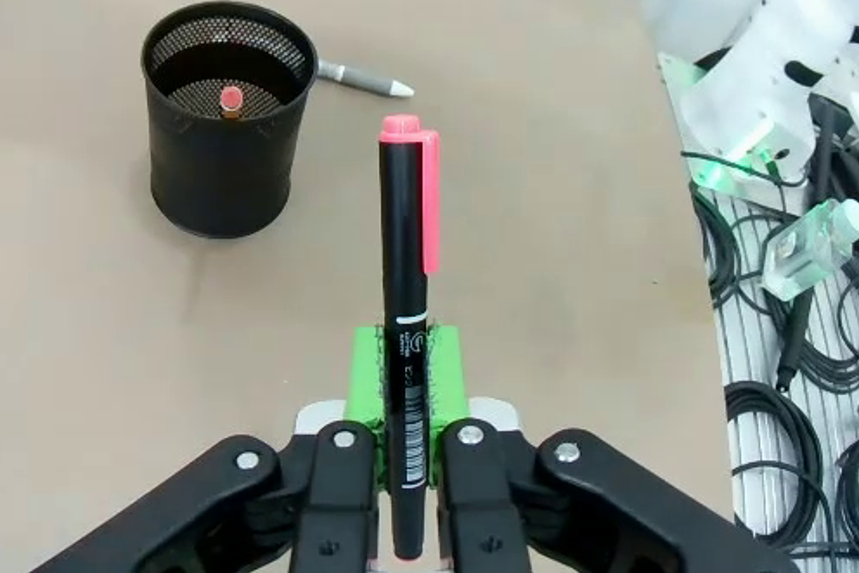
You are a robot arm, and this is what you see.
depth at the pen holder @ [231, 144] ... 10.5 inches
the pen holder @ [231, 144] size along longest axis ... 4.8 inches
